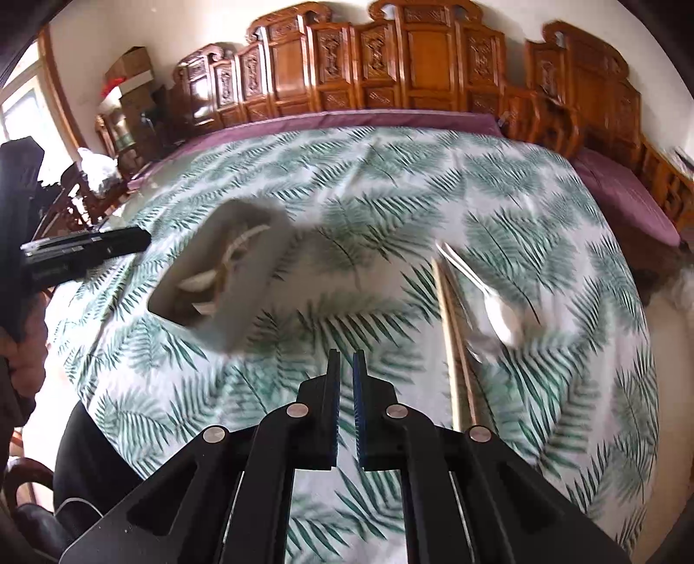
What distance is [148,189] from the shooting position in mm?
660

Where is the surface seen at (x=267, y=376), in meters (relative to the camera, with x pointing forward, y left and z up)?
(0.243, 0.075, -0.081)

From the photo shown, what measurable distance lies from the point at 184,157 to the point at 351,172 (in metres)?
0.757

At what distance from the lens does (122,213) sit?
2.012 ft

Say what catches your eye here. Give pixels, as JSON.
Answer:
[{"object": "window", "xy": [15, 113]}]

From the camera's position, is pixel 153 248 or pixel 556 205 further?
pixel 153 248

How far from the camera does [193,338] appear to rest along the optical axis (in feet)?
0.798

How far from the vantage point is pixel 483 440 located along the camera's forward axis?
0.204 feet

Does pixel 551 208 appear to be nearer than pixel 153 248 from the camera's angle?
Yes

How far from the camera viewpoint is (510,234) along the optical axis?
30.5 cm

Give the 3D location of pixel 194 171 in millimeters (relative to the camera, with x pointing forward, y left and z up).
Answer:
(628, 438, 352)

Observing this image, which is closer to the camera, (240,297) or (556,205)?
(240,297)

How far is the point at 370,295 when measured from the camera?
282 mm

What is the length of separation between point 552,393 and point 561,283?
144 millimetres

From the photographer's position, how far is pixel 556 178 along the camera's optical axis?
0.382 metres

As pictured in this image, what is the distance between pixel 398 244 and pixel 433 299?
0.090 meters

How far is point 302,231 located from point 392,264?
14.1 cm

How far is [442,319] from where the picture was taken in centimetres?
25.2
